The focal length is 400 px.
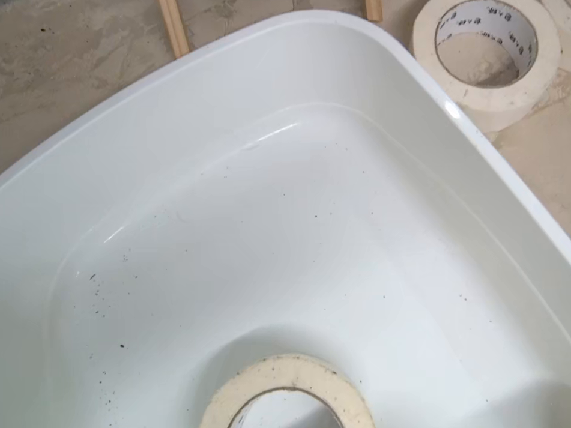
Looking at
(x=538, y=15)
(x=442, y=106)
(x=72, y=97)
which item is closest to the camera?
(x=442, y=106)

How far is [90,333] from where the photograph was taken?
0.319 m

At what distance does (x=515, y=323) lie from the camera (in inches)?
10.62

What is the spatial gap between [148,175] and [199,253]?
67 mm

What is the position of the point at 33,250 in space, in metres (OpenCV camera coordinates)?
(-0.169, 0.024, 0.296)

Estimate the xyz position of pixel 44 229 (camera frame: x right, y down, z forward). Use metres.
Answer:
(-0.160, 0.010, 0.294)

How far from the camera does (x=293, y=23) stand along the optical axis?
0.868 ft

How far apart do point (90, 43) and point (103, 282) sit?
217mm

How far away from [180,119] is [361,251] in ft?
0.523

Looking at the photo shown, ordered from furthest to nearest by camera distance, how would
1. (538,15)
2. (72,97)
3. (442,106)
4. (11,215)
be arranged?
(72,97) → (538,15) → (11,215) → (442,106)

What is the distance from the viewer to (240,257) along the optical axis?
12.56 inches

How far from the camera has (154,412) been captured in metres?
0.295

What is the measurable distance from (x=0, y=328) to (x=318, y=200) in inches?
8.79

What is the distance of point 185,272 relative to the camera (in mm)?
322

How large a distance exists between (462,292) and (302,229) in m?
0.129

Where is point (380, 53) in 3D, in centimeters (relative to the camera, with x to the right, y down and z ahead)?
(6.2, -9.7, 25.8)

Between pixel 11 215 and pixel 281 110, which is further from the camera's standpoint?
pixel 281 110

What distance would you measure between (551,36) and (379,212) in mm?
187

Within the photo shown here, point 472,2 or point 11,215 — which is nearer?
point 11,215

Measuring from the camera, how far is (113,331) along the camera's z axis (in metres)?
0.317

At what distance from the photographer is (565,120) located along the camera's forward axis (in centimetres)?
31.2

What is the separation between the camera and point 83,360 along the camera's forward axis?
1.025ft
